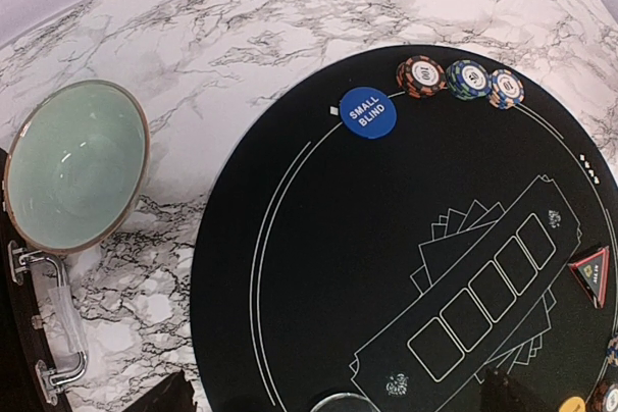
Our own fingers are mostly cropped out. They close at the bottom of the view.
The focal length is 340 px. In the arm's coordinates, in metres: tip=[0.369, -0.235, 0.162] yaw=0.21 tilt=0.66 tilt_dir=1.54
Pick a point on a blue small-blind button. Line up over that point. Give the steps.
Blue small-blind button: at (367, 113)
Spot straight below the gripper: (298, 332)
Offset right in the image ~ 0.056 m
Offset up in the image ~ 0.173 m
Image right, in the arm's axes = (cos(yaw), sin(yaw)) = (cos(0.21), sin(0.21)) = (0.978, 0.208)
Image up, in the arm's axes = (-sin(yaw), cos(yaw)) = (-0.208, 0.978)
Move = offset right * image right + offset up * image up = 0.056 * (0.978, 0.208) + 0.173 * (-0.208, 0.978) = (0.019, 0.181) m
Target = tip + move = (0.369, -0.235) + (0.019, 0.181) = (0.388, -0.054) m
Length of the move = sqrt(0.019**2 + 0.181**2) = 0.182 m
Lined up already (within 0.02 m)? 0.182 >= 0.02, so no
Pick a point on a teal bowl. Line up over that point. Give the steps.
Teal bowl: at (73, 163)
Spot straight below the gripper: (298, 332)
Offset right in the image ~ -0.175 m
Offset up in the image ~ 0.116 m
Image right, in the arm's axes = (cos(yaw), sin(yaw)) = (cos(0.21), sin(0.21)) = (0.978, 0.208)
Image up, in the arm's axes = (-sin(yaw), cos(yaw)) = (-0.208, 0.978)
Move = offset right * image right + offset up * image up = -0.175 * (0.978, 0.208) + 0.116 * (-0.208, 0.978) = (-0.195, 0.077) m
Target = tip + move = (0.369, -0.235) + (-0.195, 0.077) = (0.174, -0.158) m
Length of the move = sqrt((-0.195)**2 + 0.077**2) = 0.210 m
Lined up already (within 0.02 m)? 0.210 >= 0.02, so no
